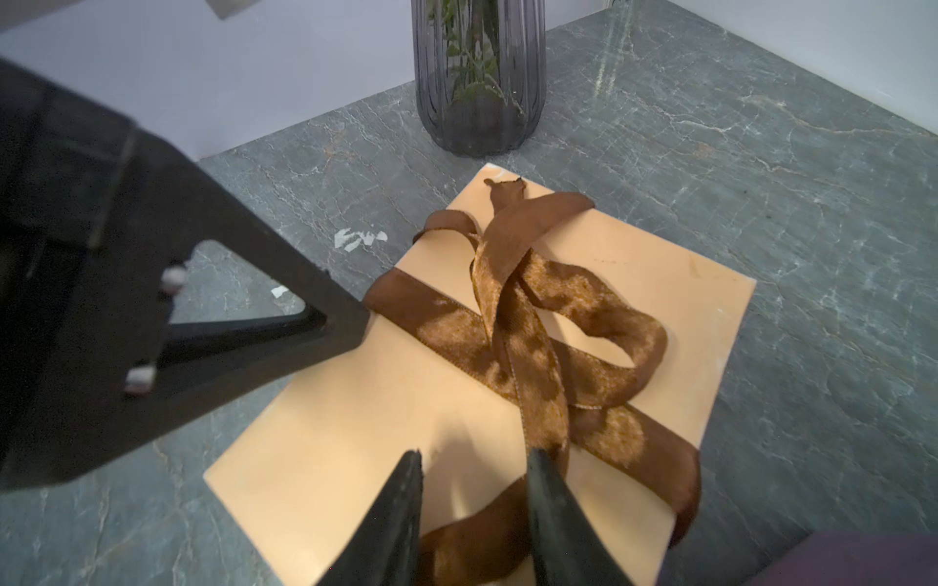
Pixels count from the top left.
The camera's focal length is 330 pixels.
Input: In which lateral direction, left or right, does the brown ribbon at pixel x=571, y=391 sit relative to the gripper?
Output: right
Input: fingertips to the vase at pixel x=477, y=115, forward component along the gripper's pointing direction only?
Output: 19.8 centimeters
Input: What side-to-side motion aligns the claw with the vase at pixel x=477, y=115?
Output: 0.2 centimeters right
Input: From the fingertips, how far forward (along the gripper axis) is the brown ribbon at pixel x=571, y=391?
Output: 1.6 centimeters
Input: As viewed from the wrist camera, by how much is the brown ribbon at pixel x=571, y=391 above or below the gripper's line?
Output: 1.3 centimeters up
